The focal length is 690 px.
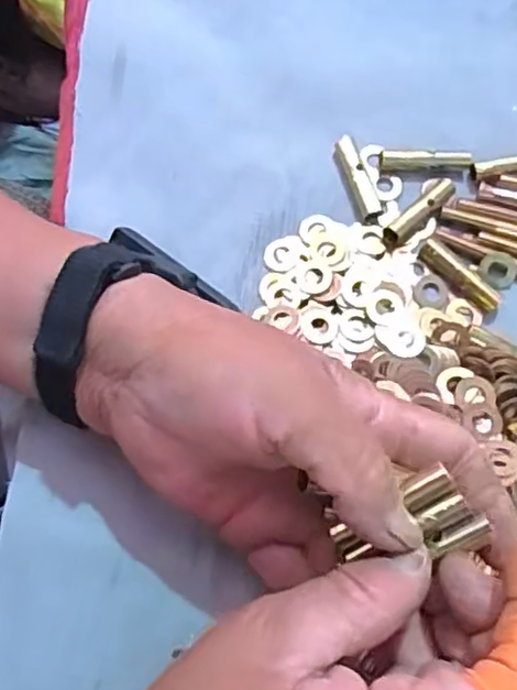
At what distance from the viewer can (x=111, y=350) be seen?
0.239 meters

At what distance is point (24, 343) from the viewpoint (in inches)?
10.04

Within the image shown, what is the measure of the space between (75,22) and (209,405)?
269mm

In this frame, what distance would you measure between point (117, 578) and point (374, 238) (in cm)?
19.1

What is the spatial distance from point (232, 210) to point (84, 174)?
0.077 metres

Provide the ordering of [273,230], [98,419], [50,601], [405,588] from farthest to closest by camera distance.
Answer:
[273,230] > [50,601] > [98,419] > [405,588]

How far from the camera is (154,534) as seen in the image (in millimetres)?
289

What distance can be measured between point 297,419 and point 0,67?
3.090 ft

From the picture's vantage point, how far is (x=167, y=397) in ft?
0.736

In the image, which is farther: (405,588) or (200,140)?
(200,140)

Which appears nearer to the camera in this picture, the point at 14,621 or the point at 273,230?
the point at 14,621

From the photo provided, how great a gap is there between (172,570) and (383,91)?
0.252m

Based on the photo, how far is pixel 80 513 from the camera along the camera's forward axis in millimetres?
292

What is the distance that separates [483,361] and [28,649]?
223 millimetres

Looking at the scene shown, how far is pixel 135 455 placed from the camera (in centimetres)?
24.5

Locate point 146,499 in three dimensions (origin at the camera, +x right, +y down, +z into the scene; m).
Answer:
(-0.048, 0.065, 0.293)

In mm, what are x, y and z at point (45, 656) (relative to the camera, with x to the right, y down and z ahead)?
(-85, 124, 274)

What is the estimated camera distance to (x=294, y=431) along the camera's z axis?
21.0cm

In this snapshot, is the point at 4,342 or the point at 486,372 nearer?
the point at 4,342

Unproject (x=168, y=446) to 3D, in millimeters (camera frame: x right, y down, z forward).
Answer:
(-31, 35, 236)

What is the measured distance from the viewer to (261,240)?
331mm

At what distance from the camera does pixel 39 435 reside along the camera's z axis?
0.303 metres

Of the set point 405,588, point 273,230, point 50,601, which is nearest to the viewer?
point 405,588
